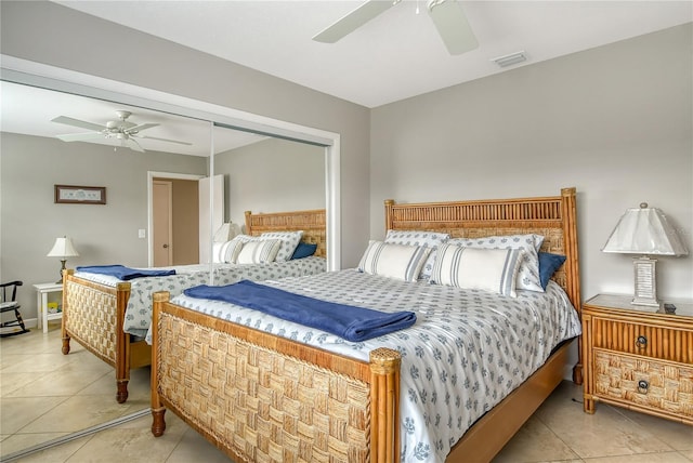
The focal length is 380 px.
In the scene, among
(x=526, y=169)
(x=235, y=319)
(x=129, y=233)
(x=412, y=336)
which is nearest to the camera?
(x=412, y=336)

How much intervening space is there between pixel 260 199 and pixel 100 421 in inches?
73.8

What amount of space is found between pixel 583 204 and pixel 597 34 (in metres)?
1.16

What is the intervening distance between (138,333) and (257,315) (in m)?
1.36

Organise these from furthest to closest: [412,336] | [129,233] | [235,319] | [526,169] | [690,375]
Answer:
[526,169]
[129,233]
[690,375]
[235,319]
[412,336]

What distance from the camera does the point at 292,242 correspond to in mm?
3408

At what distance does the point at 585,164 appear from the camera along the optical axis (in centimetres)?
277

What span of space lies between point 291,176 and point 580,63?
2.44m

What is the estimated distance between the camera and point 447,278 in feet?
8.72

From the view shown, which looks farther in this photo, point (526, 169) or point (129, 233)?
point (526, 169)

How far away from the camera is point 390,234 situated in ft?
11.7

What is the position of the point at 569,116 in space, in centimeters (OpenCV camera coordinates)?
(168, -87, 284)

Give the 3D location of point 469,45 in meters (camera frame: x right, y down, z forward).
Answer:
(0.67, -1.02, 2.06)

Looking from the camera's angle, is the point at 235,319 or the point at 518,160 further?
the point at 518,160

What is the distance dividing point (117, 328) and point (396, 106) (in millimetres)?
3142

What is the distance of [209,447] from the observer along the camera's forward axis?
6.68 ft

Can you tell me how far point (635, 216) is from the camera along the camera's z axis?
2.33m

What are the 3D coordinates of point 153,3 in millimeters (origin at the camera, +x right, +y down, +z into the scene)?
(-1085, -1279, 2111)

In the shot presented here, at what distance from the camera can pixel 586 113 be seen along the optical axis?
277 cm

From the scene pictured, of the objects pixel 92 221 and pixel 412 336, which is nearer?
pixel 412 336

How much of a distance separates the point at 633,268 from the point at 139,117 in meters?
3.38

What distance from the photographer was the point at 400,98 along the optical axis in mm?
3801

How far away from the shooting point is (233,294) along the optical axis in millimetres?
1981
